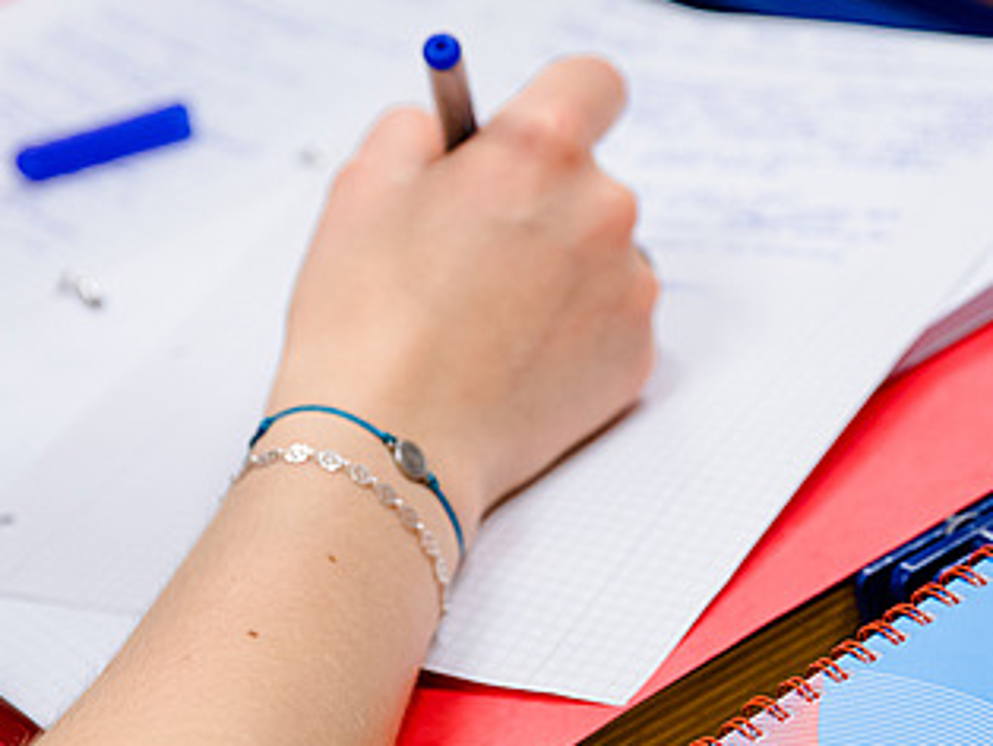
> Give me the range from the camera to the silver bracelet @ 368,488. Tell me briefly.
Somewhere near 87.6 cm.
